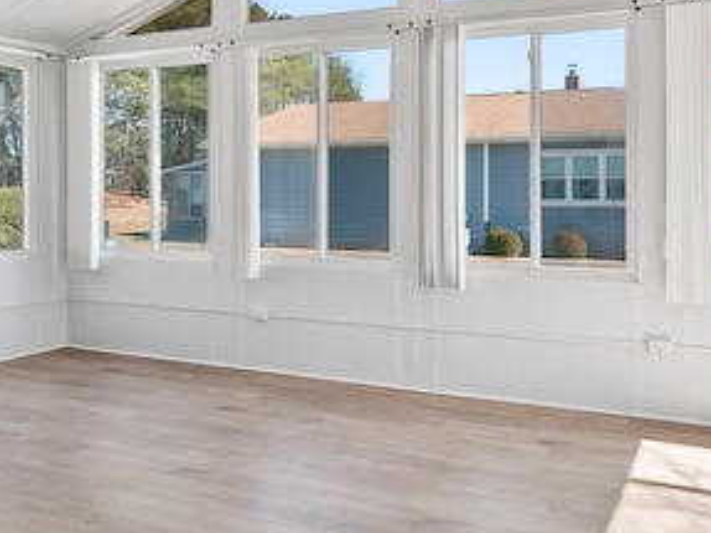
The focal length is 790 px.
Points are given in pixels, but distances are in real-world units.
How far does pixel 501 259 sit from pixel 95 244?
3342mm

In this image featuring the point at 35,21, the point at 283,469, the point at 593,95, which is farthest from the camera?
the point at 35,21

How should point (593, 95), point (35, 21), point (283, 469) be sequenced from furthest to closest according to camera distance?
point (35, 21) > point (593, 95) > point (283, 469)

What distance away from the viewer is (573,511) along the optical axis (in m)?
3.27

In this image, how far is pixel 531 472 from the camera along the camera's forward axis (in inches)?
146

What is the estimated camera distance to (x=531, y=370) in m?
4.88

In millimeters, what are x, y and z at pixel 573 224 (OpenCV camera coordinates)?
(1348, -262, 4745)

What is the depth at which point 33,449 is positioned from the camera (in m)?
4.24

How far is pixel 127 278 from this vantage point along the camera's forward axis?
6.52 metres

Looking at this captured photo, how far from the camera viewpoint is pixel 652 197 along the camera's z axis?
4406 mm

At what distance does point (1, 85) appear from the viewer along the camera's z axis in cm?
633

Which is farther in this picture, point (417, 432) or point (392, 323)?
point (392, 323)

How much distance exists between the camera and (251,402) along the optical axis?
5.05m

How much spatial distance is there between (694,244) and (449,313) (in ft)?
5.25

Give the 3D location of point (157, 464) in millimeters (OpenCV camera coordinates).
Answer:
(-936, 944, 3982)

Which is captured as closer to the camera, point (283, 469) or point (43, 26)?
point (283, 469)

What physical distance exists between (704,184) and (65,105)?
5007mm

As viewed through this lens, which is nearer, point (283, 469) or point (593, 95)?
point (283, 469)

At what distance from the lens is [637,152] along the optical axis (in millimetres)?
4432

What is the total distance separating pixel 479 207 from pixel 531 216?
349 mm

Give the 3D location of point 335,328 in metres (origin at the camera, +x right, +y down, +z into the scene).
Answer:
(-0.12, 0.42, 5.56)

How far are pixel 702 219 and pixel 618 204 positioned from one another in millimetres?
533

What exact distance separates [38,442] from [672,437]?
3.34m
